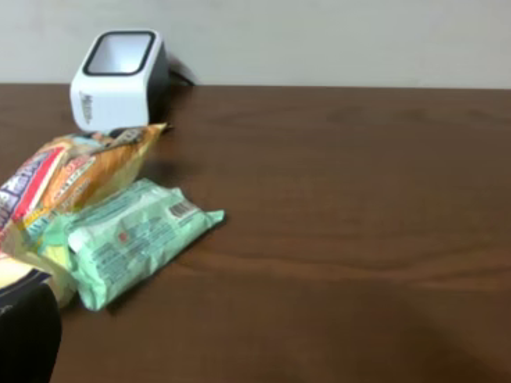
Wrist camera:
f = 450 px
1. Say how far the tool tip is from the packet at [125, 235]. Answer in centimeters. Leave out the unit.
24.2
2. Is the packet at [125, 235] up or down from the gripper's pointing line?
down
